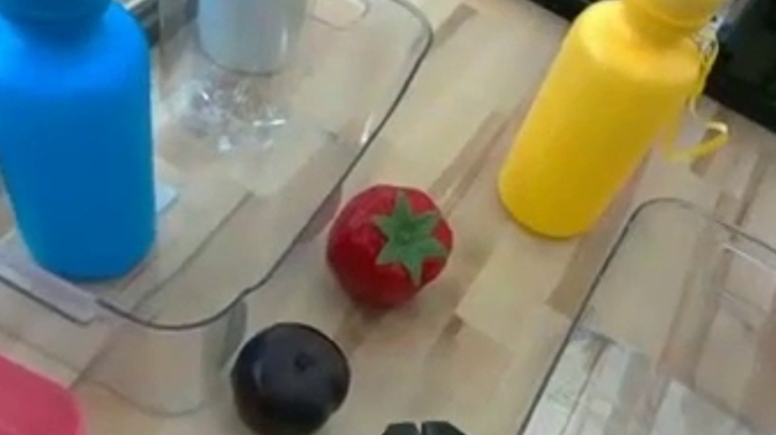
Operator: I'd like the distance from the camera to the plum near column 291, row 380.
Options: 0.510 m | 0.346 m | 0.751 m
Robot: 0.346 m
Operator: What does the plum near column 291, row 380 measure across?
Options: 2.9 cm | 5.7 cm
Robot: 5.7 cm
